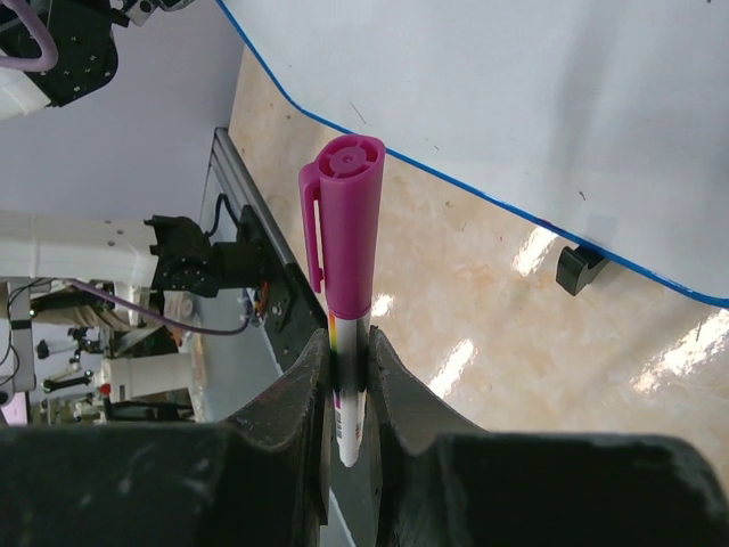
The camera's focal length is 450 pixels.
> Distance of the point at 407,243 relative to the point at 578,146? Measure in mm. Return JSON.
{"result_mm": 190}
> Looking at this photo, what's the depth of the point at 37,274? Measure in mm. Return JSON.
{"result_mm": 443}
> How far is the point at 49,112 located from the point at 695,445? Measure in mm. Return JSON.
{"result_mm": 818}
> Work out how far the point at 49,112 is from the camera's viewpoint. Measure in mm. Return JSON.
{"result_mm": 644}
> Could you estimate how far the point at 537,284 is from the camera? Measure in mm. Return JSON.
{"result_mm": 266}
